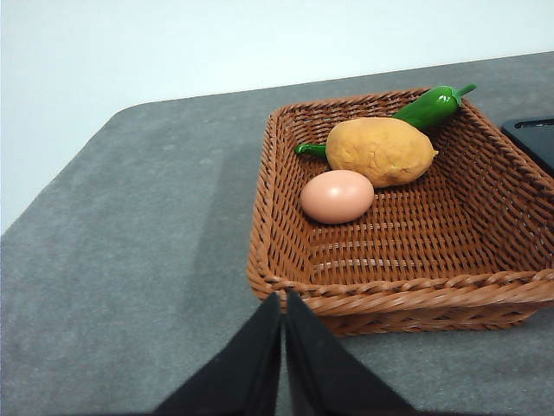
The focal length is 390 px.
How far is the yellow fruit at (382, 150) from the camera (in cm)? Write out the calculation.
True size ≈ 8.9 cm
Edges: (332, 129), (426, 169)
Apparent size = √((426 − 332)² + (169 − 129)²) = 102 px
Distance = focal length × true size ÷ apparent size = 390 × 8.9 ÷ 102 = 34.0 cm
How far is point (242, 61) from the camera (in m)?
0.676
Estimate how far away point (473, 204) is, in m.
0.313
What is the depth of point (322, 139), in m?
0.433
